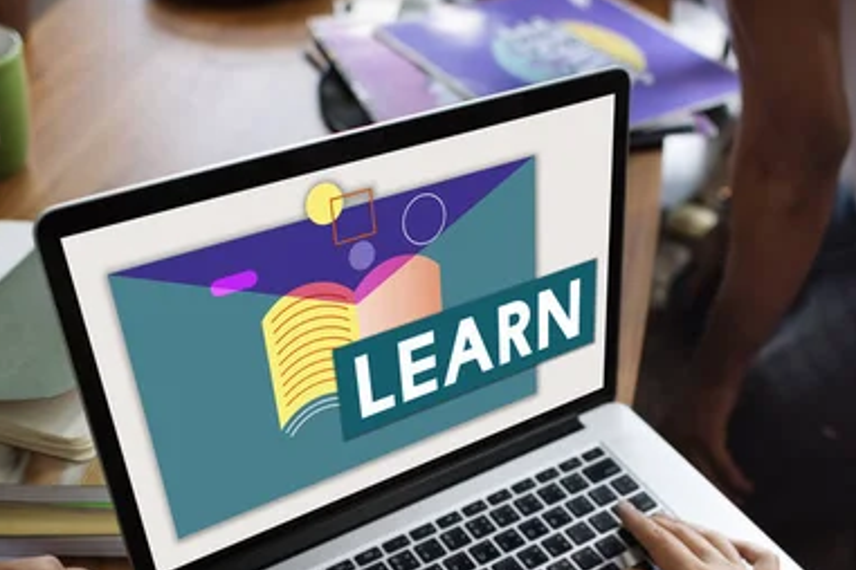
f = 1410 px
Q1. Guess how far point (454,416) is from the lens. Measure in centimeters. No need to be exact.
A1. around 81 cm

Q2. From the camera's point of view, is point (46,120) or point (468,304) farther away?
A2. point (46,120)

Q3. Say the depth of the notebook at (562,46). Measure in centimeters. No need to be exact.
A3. around 112 cm

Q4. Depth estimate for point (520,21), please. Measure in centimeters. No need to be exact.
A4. around 116 cm

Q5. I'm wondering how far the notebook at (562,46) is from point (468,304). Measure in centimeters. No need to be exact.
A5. around 42 cm

